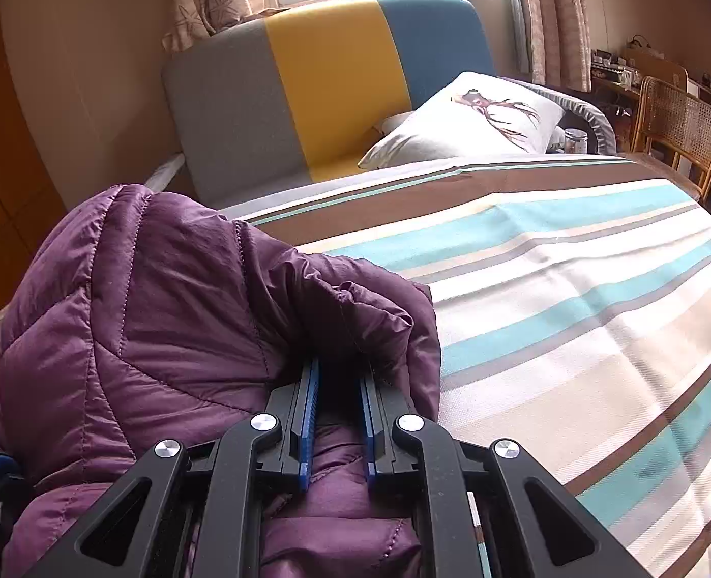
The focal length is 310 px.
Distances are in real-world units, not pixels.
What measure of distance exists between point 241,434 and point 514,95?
0.868 meters

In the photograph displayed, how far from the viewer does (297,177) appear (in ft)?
2.830

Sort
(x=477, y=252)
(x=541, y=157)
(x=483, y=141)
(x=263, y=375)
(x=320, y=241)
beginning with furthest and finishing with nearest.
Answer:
(x=483, y=141), (x=541, y=157), (x=320, y=241), (x=477, y=252), (x=263, y=375)

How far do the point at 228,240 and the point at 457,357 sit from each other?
0.442 feet

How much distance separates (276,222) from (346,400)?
0.792 feet

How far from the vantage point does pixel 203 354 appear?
100mm

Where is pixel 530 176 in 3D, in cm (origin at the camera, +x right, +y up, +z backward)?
(20.0, 12.6, -30.0)

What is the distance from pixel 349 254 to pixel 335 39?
868 mm

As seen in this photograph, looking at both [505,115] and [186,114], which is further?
[186,114]

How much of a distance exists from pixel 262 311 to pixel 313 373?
0.097 feet

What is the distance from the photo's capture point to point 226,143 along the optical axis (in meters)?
0.833

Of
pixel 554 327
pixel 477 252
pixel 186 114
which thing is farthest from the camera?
pixel 186 114

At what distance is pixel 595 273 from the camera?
0.190 meters

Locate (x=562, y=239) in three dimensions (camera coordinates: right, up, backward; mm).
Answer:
(177, 41, -222)

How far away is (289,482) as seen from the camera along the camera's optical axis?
0.210ft

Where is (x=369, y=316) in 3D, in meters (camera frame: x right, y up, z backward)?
(0.005, -0.009, -0.103)

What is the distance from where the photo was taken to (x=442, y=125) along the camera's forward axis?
56.8 cm

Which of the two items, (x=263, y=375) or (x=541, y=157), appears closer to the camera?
(x=263, y=375)

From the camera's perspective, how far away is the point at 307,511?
66 millimetres

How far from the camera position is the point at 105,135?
921 mm

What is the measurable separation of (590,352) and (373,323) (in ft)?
0.486

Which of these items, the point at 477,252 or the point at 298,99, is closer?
the point at 477,252

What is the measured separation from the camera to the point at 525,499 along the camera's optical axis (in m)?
0.049
